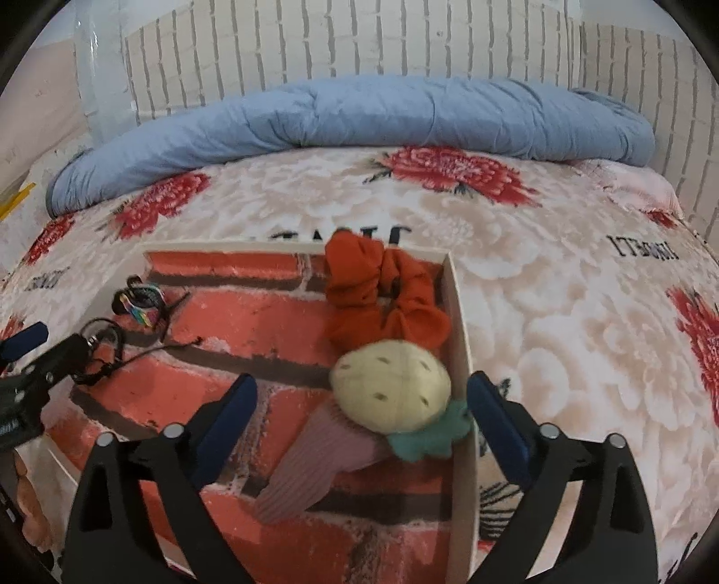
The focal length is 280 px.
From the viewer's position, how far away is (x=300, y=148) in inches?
20.64

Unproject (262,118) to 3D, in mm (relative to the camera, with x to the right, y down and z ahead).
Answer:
(-202, -362, 459)

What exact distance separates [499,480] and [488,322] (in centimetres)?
11.9

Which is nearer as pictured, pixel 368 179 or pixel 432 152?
pixel 368 179

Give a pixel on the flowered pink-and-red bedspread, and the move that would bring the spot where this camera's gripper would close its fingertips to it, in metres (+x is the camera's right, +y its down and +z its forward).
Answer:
(562, 324), offset (0.166, -0.012, 0.055)

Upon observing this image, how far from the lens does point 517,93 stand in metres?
0.46

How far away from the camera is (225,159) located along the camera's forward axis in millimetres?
509

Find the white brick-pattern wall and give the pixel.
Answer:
(405, 45)

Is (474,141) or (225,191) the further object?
(474,141)

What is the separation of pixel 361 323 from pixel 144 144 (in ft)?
2.41

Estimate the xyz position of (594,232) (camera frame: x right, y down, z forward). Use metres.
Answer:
(0.344, -0.091, 0.290)

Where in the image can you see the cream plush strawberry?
(391, 389)

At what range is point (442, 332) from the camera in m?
0.16

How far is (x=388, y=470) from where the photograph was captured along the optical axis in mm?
128

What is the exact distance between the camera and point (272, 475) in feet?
0.39

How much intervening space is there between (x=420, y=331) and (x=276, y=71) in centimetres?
98.9

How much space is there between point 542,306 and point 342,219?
0.729 ft

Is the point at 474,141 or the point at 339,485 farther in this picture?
the point at 474,141

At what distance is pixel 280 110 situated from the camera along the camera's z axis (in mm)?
458

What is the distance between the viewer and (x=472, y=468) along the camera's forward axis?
4.04 inches
